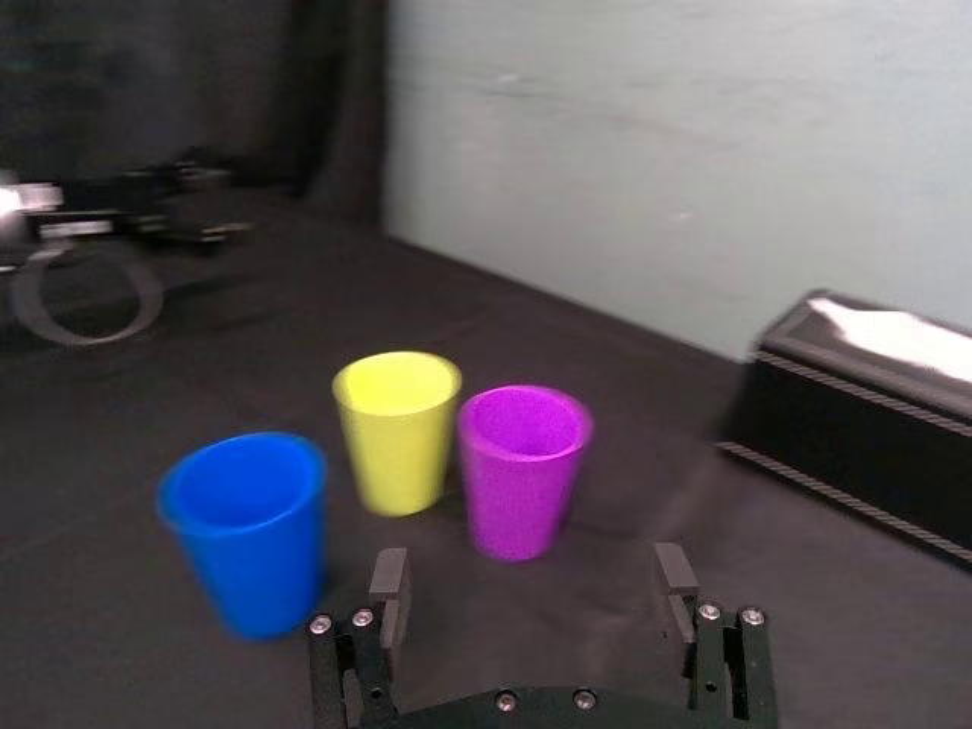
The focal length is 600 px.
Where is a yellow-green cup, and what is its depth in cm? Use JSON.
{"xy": [397, 395], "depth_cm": 36.4}
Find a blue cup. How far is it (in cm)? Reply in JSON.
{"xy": [240, 500], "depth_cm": 29.5}
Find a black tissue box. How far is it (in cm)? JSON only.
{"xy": [861, 426], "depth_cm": 35.2}
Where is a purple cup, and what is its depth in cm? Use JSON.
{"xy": [524, 433], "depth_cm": 34.6}
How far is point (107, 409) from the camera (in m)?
0.431
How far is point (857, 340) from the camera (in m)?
0.375
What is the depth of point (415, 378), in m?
0.359
